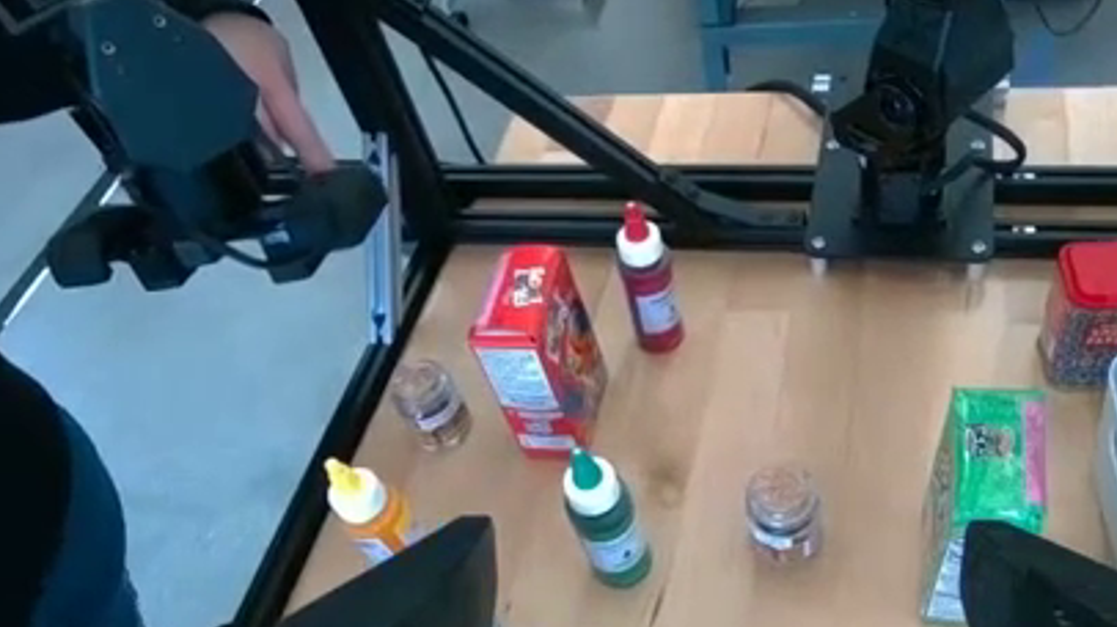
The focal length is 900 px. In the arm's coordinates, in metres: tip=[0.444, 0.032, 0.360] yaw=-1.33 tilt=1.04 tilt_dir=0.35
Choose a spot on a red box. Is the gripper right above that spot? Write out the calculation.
Red box: pixel (532, 339)
Spot straight below the gripper: below the picture
Gap right in the picture ≈ -0.122 m
Gap up in the picture ≈ 0.278 m
Picture right, in the arm's axes = (cos(yaw), sin(yaw)) = (cos(-1.33), sin(-1.33)) = (0.238, -0.971)
Picture up, in the arm's axes = (-sin(yaw), cos(yaw)) = (0.971, 0.238)
Move = gap right × picture right + gap up × picture up = -0.122 × (0.238, -0.971) + 0.278 × (0.971, 0.238) = (0.241, 0.185) m
Goal = tip + move = (0.444, 0.032) + (0.241, 0.185) = (0.685, 0.217) m
Length of the move = √(0.241² + 0.185²) = 0.304 m
Lined up (within 0.02 m)? 0.304 ≥ 0.02, so no
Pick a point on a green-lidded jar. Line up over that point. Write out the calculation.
Green-lidded jar: pixel (598, 499)
Spot straight below the gripper: below the picture
Gap right in the picture ≈ -0.089 m
Gap up in the picture ≈ 0.192 m
Picture right, in the arm's axes = (cos(yaw), sin(yaw)) = (cos(-1.33), sin(-1.33)) = (0.238, -0.971)
Picture up, in the arm's axes = (-sin(yaw), cos(yaw)) = (0.971, 0.238)
Move = gap right × picture right + gap up × picture up = -0.089 × (0.238, -0.971) + 0.192 × (0.971, 0.238) = (0.165, 0.132) m
Goal = tip + move = (0.444, 0.032) + (0.165, 0.132) = (0.609, 0.164) m
Length of the move = √(0.165² + 0.132²) = 0.211 m
Lined up before moving (within 0.02 m)? 0.211 ≥ 0.02, so no
